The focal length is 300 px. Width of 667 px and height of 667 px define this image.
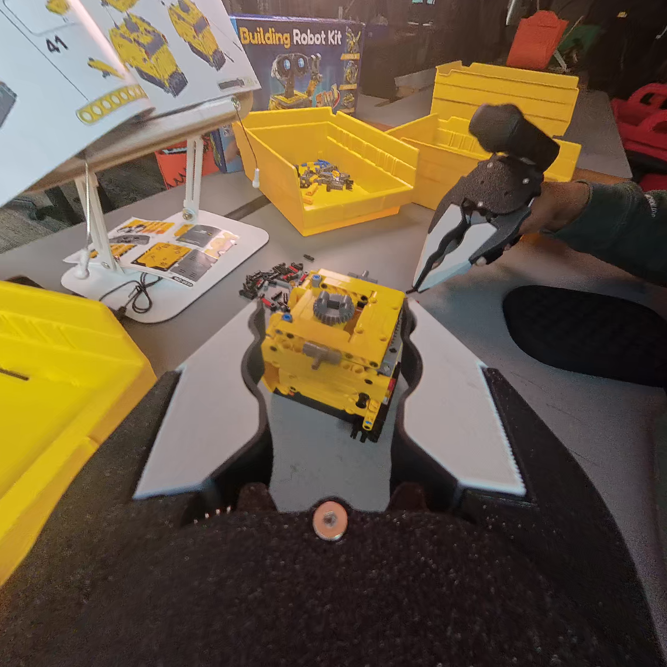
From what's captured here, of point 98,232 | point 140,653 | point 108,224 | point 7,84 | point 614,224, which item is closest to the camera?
point 140,653

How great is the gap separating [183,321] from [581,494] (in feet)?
1.150

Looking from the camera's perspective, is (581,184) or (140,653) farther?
(581,184)

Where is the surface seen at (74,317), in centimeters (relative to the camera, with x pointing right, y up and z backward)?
(-18.2, 1.1, -21.3)

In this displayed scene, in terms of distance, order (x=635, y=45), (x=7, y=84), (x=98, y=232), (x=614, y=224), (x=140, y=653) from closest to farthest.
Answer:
(x=140, y=653) < (x=7, y=84) < (x=98, y=232) < (x=614, y=224) < (x=635, y=45)

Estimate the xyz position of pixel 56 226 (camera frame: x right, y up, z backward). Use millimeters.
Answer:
(-1547, 599, -1689)

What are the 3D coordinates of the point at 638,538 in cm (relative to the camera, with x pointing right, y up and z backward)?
(22.0, -14.8, -21.1)

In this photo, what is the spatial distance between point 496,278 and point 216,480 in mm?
447

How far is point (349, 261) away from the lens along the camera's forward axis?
16.67 inches

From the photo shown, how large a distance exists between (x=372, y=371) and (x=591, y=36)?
4.562m

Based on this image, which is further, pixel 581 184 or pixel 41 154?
pixel 581 184

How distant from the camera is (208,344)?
0.338 feet

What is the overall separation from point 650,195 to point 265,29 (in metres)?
0.607

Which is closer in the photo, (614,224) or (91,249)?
(614,224)

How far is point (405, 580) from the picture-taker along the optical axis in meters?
0.045

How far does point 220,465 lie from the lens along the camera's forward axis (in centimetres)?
6.5

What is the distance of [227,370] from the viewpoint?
9.1cm

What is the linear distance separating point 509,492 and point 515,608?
0.022m

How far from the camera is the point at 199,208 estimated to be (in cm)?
50.4

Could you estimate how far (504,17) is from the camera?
312.0cm

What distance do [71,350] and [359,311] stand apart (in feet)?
0.746

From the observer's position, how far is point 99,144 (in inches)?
8.98

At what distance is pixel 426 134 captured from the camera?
2.025ft
